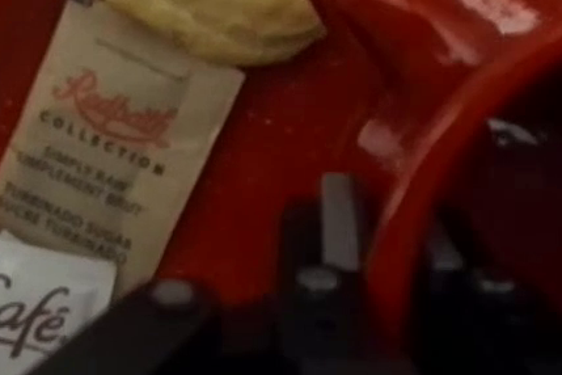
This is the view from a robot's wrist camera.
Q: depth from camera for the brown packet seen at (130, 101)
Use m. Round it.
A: Roughly 0.21m.
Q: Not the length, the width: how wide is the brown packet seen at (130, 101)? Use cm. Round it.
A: About 4cm.
